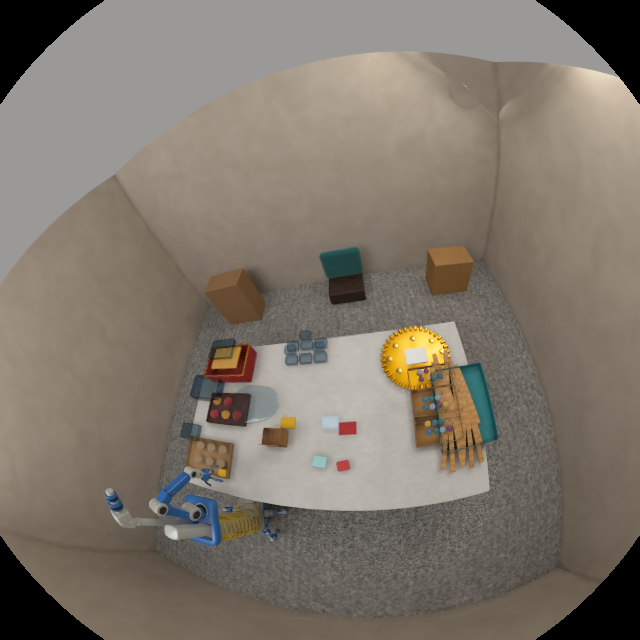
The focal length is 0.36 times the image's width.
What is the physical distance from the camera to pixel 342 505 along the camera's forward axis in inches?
47.90

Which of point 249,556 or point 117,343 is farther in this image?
point 117,343

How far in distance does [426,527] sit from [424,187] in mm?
3668

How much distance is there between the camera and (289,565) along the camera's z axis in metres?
1.388

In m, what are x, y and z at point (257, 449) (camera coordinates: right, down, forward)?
(-0.499, 1.033, 1.611)

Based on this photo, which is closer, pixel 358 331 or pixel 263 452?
pixel 263 452

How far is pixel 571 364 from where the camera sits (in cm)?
125.0

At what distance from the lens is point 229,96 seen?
1488mm

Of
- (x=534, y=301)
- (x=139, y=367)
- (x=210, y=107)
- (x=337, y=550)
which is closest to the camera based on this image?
(x=337, y=550)

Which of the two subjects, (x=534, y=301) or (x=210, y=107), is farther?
(x=534, y=301)

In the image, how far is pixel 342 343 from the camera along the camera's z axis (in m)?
2.017

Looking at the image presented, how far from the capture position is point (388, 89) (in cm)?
143.1

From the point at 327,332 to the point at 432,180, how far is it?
2.381 meters

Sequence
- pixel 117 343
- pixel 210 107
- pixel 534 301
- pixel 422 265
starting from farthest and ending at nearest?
pixel 422 265
pixel 117 343
pixel 534 301
pixel 210 107

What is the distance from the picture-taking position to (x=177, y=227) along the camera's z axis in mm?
2813

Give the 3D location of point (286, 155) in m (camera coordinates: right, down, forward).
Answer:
(-0.372, -1.829, 2.119)

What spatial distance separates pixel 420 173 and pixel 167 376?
14.461ft

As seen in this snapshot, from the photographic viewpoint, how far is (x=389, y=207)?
2595 millimetres

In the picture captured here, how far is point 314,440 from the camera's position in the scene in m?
1.564

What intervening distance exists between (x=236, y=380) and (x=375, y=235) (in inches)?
97.41

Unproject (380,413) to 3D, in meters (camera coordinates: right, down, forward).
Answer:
(0.441, 0.682, 1.563)

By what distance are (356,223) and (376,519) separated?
3.372 metres

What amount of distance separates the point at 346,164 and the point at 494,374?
2896mm
